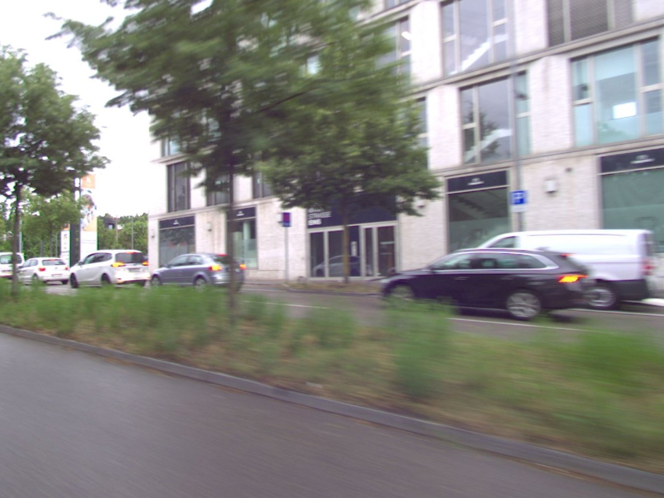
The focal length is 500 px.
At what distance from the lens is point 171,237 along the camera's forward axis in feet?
137

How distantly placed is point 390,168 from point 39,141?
34.1ft

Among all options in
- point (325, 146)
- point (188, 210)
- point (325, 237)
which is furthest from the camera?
point (188, 210)

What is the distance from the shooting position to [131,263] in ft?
65.7

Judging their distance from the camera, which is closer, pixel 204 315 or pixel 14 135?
pixel 204 315

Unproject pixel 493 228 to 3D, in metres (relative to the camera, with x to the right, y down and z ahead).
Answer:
(6.47, -0.83, 21.31)

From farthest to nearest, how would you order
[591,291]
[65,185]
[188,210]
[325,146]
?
[188,210]
[65,185]
[591,291]
[325,146]

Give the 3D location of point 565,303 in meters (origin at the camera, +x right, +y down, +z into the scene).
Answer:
(4.44, 1.02, 10.27)

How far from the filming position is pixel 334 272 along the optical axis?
2926 centimetres

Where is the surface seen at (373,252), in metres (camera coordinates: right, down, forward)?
(2.07, 0.16, 25.98)

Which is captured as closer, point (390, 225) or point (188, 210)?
point (390, 225)

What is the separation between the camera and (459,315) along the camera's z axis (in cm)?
605

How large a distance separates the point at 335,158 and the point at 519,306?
27.6 ft

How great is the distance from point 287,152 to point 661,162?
15204 millimetres

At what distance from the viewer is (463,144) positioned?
73.7 ft

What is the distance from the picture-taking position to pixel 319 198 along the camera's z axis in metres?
19.0

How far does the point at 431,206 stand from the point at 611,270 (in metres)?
10.9

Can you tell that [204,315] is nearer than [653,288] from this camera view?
Yes

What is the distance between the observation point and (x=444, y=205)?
2246 cm

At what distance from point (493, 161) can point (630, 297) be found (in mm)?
10143

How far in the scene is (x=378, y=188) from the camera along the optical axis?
15838 mm

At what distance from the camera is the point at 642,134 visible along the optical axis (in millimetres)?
18802

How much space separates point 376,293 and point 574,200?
8908mm
